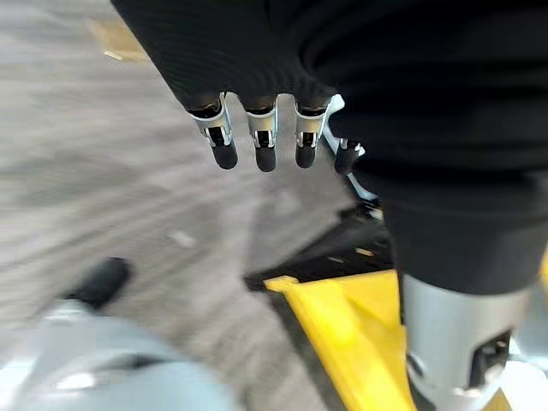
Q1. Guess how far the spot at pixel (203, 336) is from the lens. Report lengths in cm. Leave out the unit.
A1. 55.4

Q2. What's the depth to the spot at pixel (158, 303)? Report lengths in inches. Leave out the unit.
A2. 20.8

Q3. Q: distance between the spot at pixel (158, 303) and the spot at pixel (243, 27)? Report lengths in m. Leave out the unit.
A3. 0.560

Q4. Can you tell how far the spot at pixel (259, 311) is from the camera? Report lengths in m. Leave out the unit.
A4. 0.641

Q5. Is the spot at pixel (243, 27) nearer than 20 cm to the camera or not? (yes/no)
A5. Yes

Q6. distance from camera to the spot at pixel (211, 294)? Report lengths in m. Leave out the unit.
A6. 0.589

